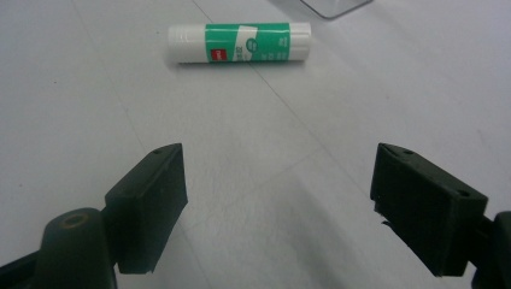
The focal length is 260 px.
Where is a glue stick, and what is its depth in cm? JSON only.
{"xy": [263, 41], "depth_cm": 17.4}
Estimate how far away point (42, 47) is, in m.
0.206
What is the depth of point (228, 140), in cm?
16.2
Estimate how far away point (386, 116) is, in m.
0.169
